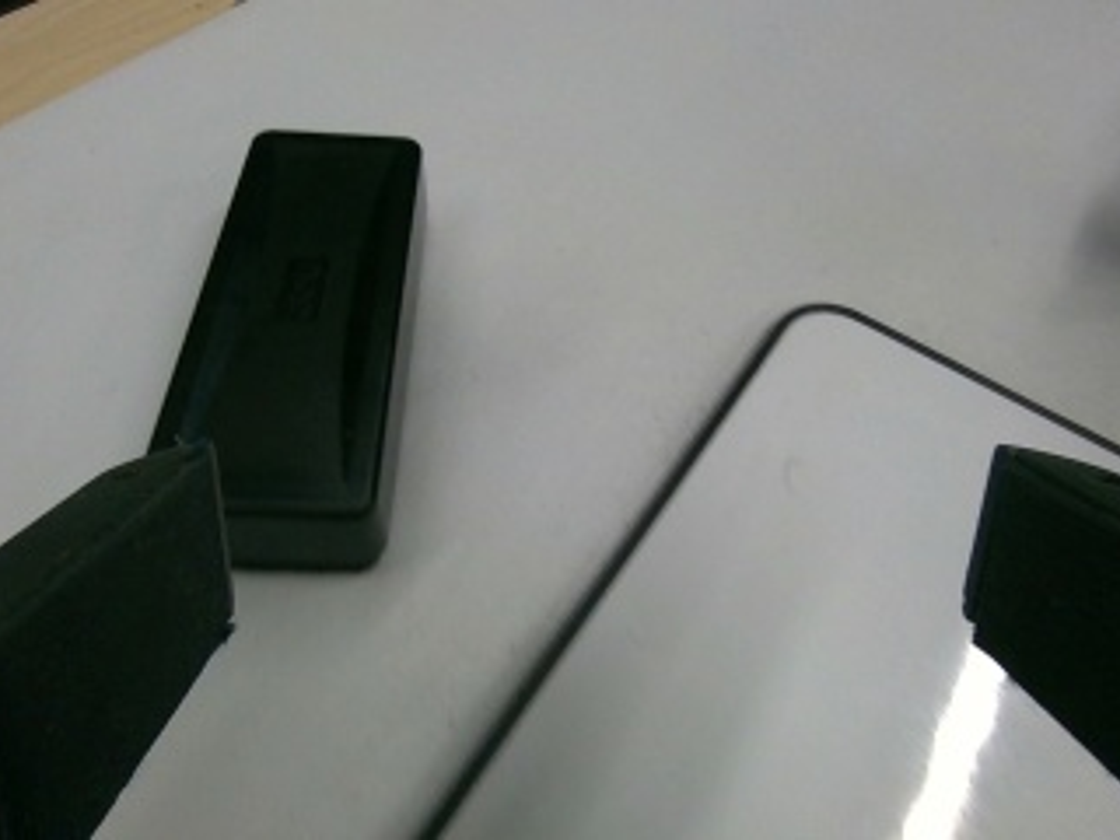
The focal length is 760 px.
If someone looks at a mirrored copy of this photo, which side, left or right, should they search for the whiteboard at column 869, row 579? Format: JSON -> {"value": "left"}
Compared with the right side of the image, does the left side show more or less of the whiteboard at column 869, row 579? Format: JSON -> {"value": "less"}
